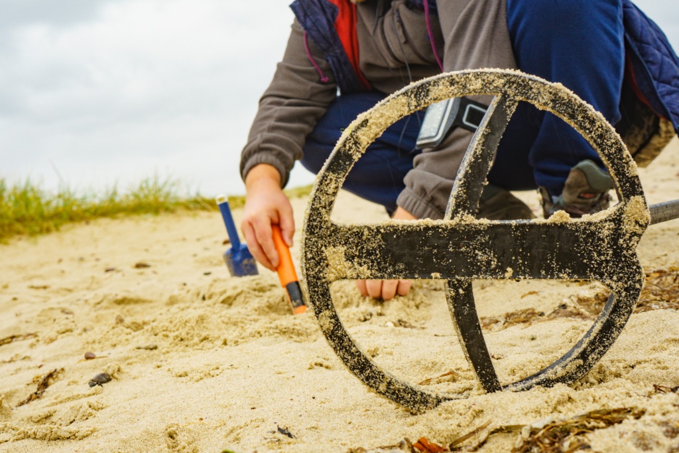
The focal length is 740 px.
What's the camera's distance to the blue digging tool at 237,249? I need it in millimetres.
Depth: 1704 millimetres.
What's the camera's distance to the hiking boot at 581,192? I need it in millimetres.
Depth: 1390 millimetres.
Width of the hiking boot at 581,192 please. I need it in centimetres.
I'd put it at 9.1 centimetres.
